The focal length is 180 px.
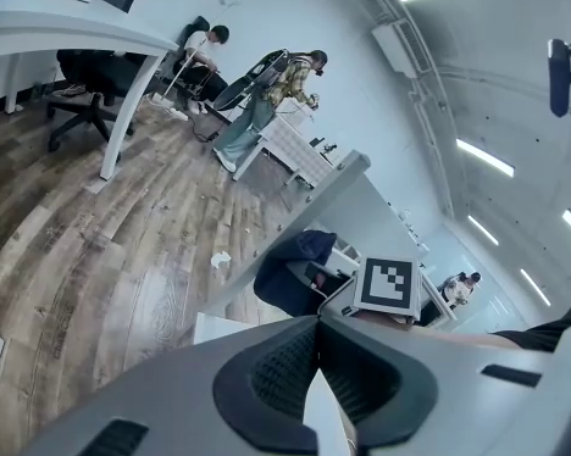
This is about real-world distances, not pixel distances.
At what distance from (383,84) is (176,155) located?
138.61 inches

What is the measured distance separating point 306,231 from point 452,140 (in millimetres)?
4759

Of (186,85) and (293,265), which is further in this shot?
(186,85)

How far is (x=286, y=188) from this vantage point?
2697 mm

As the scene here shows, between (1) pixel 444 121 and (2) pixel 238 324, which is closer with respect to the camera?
(2) pixel 238 324

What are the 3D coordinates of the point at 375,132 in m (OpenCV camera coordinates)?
(1.728, -1.943, 3.157)

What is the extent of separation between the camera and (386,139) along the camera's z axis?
10.746 ft

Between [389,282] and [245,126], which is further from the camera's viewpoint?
[245,126]

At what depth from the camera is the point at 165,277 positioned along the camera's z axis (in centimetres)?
75.8

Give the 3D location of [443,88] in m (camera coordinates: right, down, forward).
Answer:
(2.269, -2.167, 1.754)

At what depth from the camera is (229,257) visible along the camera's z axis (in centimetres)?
109.7

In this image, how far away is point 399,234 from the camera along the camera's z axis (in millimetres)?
317

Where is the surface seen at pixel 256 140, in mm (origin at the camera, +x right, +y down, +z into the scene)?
(-298, -855, 1742)

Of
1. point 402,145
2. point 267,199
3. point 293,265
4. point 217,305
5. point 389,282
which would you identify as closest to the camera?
point 389,282

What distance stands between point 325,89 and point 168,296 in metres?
3.376

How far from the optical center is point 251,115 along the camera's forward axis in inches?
64.33

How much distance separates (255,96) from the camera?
5.039 ft

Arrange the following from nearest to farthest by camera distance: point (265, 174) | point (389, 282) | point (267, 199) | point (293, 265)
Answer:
point (389, 282), point (293, 265), point (267, 199), point (265, 174)

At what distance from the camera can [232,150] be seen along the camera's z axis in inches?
70.08

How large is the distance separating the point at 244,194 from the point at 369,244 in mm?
1550

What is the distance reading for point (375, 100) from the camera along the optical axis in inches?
108.40

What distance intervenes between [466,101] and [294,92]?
3297 millimetres

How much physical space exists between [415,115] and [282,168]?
3090 mm
